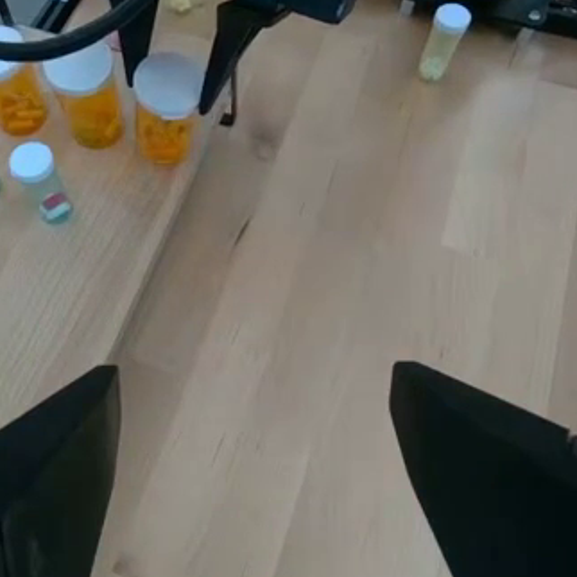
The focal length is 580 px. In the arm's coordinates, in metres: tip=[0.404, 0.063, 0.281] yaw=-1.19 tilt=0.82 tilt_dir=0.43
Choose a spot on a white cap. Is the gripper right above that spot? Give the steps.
White cap: at (167, 83)
Where the gripper would land: (249, 523)
Error right in the picture ≈ -0.047 m
Error up in the picture ≈ 0.244 m
Picture right, in the arm's axes = (cos(yaw), sin(yaw)) = (cos(-1.19), sin(-1.19)) = (0.372, -0.928)
Picture up, in the arm's axes = (-sin(yaw), cos(yaw)) = (0.928, 0.372)
Move = error right · picture right + error up · picture up = -0.047 · (0.372, -0.928) + 0.244 · (0.928, 0.372) = (0.209, 0.134) m
Goal = tip + move = (0.404, 0.063) + (0.209, 0.134) = (0.613, 0.197) m
Distance to move = √(0.209² + 0.134²) = 0.248 m
Lined up (within 0.02 m)? 0.248 ≥ 0.02, so no
